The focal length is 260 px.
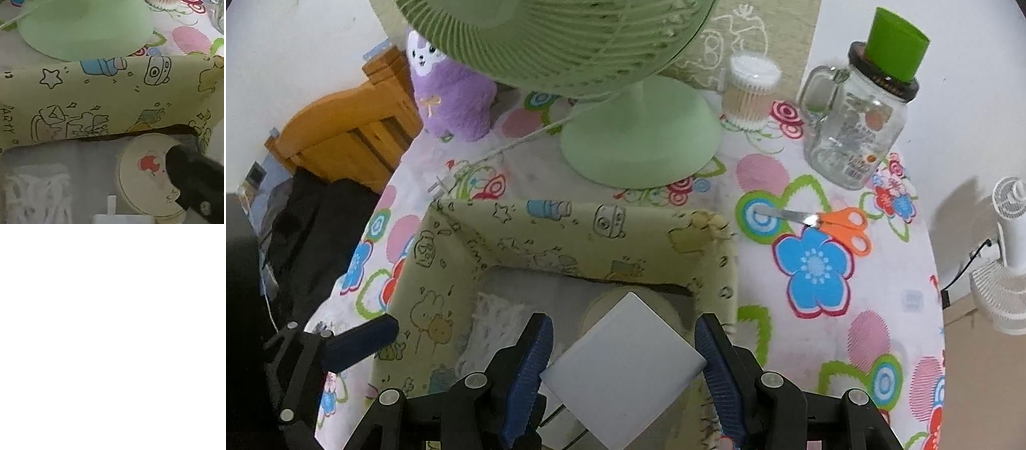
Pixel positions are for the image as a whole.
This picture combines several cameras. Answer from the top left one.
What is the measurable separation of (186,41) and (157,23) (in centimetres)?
4.6

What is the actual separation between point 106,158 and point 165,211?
0.066 meters

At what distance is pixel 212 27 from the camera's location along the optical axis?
0.350 meters

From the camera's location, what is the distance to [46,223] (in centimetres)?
16.6

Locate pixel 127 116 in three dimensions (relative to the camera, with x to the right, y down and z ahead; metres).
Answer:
(0.012, 0.003, 0.193)

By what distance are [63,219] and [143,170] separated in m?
0.075

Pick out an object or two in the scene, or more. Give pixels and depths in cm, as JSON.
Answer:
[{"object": "fabric storage box", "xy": [101, 85], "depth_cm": 16.0}, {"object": "round cream case", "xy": [146, 180], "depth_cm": 19.9}]

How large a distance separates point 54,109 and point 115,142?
0.075 metres

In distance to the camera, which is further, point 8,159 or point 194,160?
point 8,159

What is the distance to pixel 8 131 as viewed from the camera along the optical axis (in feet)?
0.595

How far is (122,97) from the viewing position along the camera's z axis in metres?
0.173

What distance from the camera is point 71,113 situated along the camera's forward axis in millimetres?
174

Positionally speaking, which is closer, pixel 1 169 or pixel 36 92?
pixel 36 92

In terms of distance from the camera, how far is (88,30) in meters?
0.284

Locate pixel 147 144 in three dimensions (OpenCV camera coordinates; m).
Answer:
(0.030, 0.027, 0.214)

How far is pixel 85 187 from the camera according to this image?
0.200 m

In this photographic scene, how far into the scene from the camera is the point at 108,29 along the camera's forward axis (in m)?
0.289

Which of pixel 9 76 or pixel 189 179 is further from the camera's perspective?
pixel 9 76
